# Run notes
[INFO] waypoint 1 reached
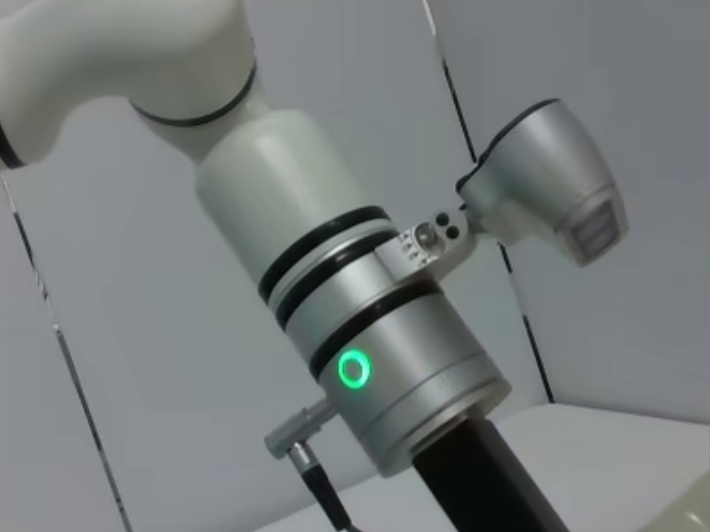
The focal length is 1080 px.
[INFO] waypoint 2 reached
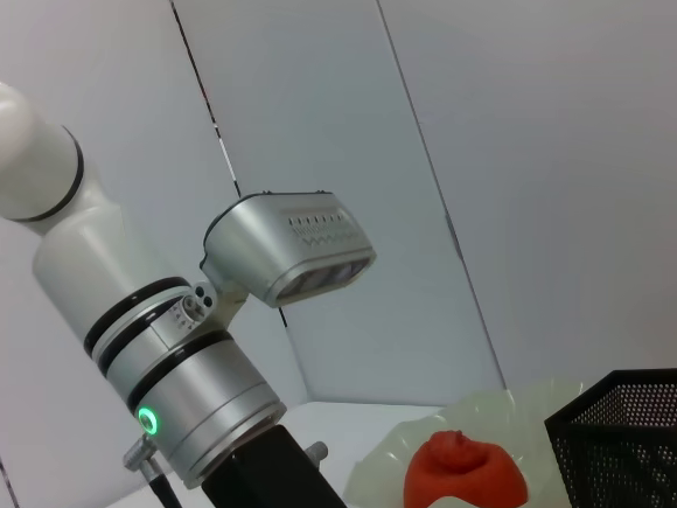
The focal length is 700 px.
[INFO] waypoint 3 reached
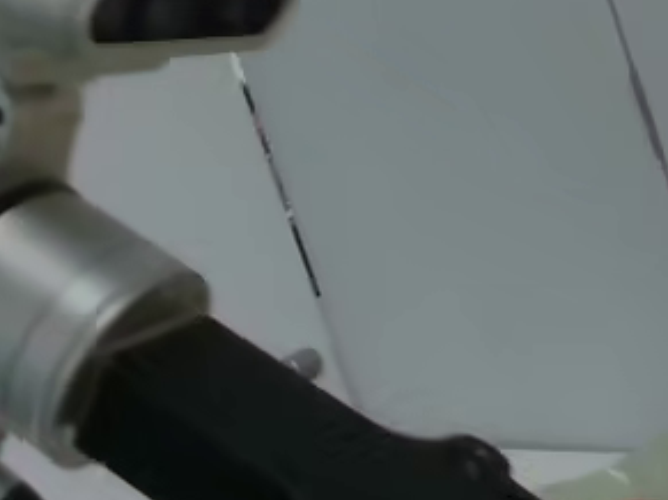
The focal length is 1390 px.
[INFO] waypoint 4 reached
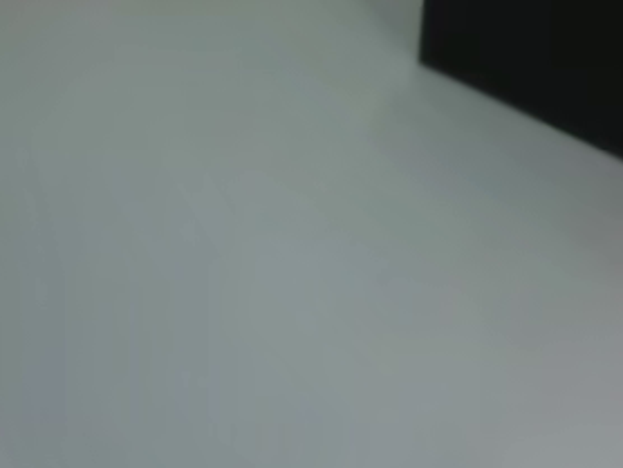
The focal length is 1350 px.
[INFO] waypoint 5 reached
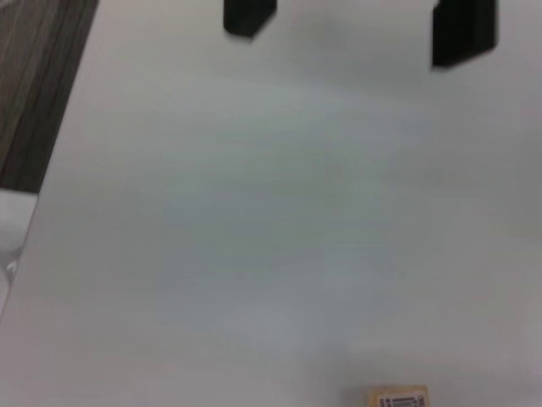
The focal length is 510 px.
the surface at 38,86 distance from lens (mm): 1213
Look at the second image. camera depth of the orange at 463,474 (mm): 495
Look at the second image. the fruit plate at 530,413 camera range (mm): 587
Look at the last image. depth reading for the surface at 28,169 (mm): 1146
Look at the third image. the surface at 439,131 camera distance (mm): 849
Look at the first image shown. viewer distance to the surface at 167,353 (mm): 906
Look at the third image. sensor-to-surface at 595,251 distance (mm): 764
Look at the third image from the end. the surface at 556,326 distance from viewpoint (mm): 818
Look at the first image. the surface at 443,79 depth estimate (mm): 991
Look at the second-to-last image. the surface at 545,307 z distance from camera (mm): 270
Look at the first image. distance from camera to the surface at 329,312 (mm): 410
